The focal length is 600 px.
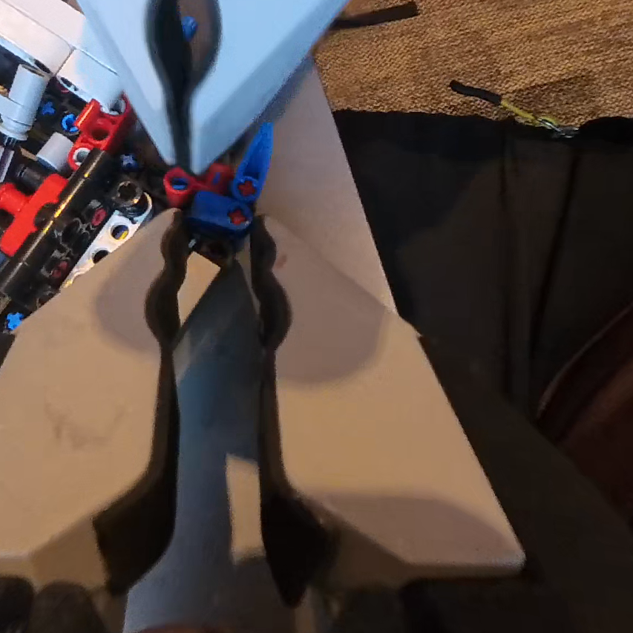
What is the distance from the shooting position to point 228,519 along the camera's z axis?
0.152 meters

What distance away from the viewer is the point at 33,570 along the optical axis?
0.199 ft

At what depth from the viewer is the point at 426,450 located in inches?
3.17

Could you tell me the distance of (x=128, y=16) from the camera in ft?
0.332

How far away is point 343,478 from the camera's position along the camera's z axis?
0.076 meters

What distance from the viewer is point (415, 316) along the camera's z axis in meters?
0.264
